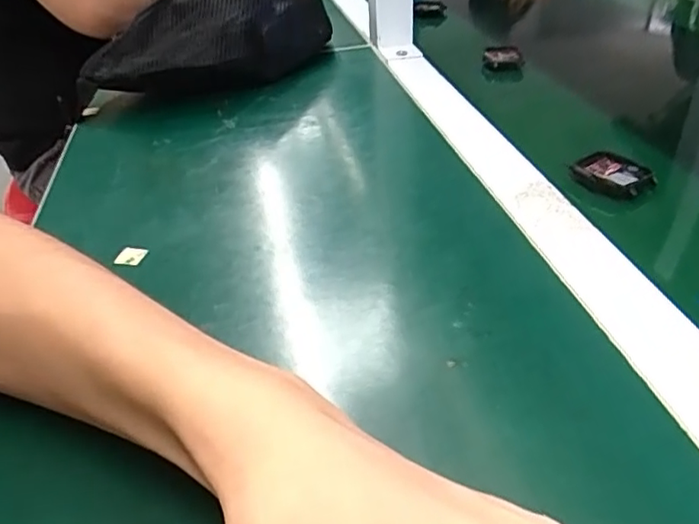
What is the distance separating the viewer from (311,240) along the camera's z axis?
351 mm

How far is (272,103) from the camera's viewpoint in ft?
1.747

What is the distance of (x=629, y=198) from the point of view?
1.218 ft

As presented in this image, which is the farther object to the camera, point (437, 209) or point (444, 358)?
point (437, 209)

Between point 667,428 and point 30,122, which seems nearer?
point 667,428

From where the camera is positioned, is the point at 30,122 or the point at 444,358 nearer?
the point at 444,358

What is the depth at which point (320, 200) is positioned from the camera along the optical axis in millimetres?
386

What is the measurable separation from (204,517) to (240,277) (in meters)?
0.146

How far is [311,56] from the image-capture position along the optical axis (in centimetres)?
60.2

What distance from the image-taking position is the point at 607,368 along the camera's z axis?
10.14 inches

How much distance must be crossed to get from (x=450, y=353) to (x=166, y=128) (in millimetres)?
343

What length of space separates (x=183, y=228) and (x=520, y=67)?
0.373 metres

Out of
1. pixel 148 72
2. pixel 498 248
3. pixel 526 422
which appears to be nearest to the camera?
pixel 526 422

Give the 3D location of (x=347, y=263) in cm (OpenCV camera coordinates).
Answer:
(-0.1, 0.1, 33.0)

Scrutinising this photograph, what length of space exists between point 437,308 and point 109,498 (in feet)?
0.547

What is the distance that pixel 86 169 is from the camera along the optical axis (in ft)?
1.447

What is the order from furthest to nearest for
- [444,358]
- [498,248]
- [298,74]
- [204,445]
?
1. [298,74]
2. [498,248]
3. [444,358]
4. [204,445]

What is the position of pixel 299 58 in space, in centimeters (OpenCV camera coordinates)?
(-5.1, -20.6, 59.4)

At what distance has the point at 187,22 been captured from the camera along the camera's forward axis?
51.8 centimetres

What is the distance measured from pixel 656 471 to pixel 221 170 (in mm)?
333

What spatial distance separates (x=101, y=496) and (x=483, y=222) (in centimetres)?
25.5

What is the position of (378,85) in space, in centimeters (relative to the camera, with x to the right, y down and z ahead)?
(2.7, -16.6, 55.2)

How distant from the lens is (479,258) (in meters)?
0.334
